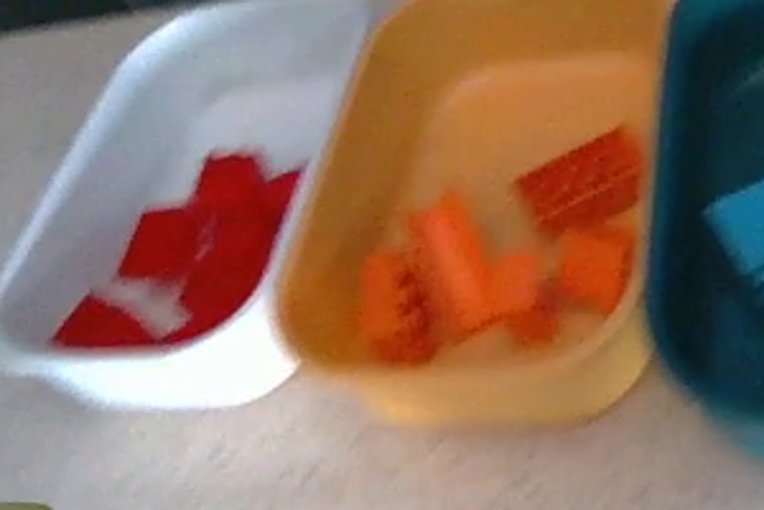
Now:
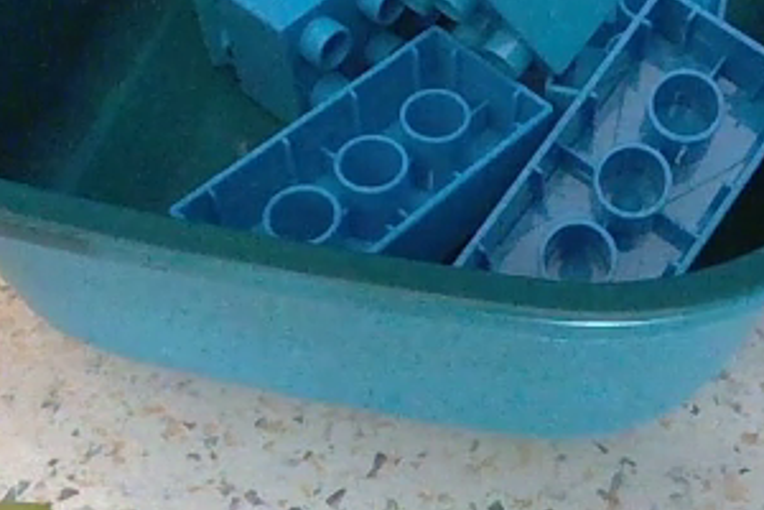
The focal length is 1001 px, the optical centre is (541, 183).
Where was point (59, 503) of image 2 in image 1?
out of view
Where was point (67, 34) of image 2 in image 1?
[693, 315]
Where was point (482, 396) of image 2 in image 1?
out of view
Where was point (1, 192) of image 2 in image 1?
out of view
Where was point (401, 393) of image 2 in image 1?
out of view
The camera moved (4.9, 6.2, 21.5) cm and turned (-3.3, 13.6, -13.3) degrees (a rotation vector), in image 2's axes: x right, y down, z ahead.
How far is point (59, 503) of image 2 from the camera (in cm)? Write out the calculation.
In image 1: out of view, so can't triangulate
Depth by eye ≈ 16.4 cm
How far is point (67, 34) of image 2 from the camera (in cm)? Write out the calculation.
In image 1: (693, 315)
Lens distortion: small
With the camera's turn undone = (693, 315) rotated by (3.3, -13.6, 13.3) degrees = (428, 260)
Disparity in x = 428 - 67 = 361 px
Pixels from centre = 428 - 541 = -113 px
Depth = (focal length · move right - pixels from centre · move ahead) / disparity = (1001 · 4.9 - (-113) · 21.5) / 361 = (4904.9 - (-2429.5)) / 361 = 7334.4 / 361 = 20.3 cm
